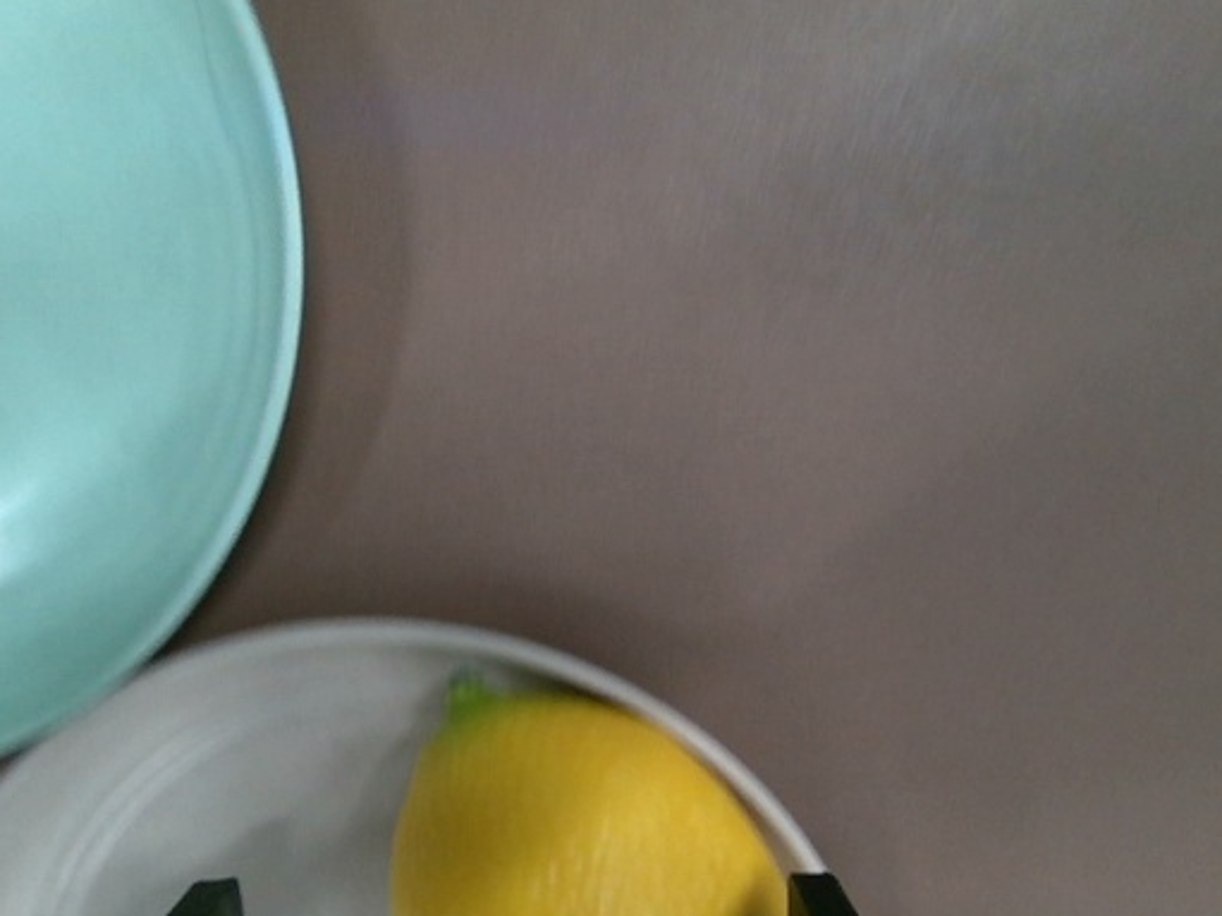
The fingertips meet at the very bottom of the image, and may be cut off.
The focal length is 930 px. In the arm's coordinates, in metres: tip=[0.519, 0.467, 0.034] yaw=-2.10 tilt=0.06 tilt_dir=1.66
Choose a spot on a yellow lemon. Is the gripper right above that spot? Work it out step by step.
Yellow lemon: at (587, 910)
Spot straight below the gripper: (518, 890)
Error right in the picture ~ 0.013 m
Error up in the picture ~ 0.009 m, ignoring height (the point only appears below the landing spot because of the viewpoint)
Picture right, in the arm's axes = (cos(yaw), sin(yaw)) = (cos(-2.10), sin(-2.10)) = (-0.505, -0.863)
Picture up, in the arm's axes = (-sin(yaw), cos(yaw)) = (0.863, -0.505)
Move = error right * picture right + error up * picture up = 0.013 * (-0.505, -0.863) + 0.009 * (0.863, -0.505) = (0.001, -0.016) m
Goal = tip + move = (0.519, 0.467) + (0.001, -0.016) = (0.520, 0.451) m
Distance to move = sqrt(0.001**2 + (-0.016)**2) = 0.016 m
Lined up (within 0.02 m)? 0.016 < 0.02, so yes
